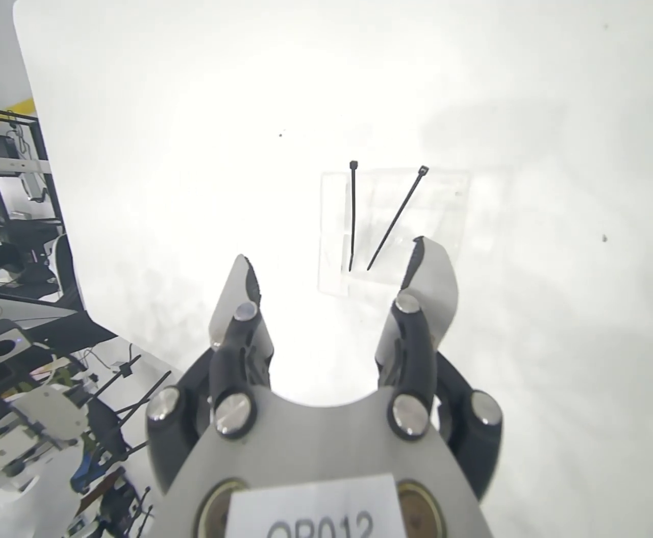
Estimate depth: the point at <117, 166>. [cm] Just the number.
33.5
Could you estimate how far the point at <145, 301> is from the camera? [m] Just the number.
0.393
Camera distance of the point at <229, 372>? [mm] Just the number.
62
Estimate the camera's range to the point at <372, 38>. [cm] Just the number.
16.3
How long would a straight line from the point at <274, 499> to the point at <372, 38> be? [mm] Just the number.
236
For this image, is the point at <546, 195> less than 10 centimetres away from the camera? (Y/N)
N
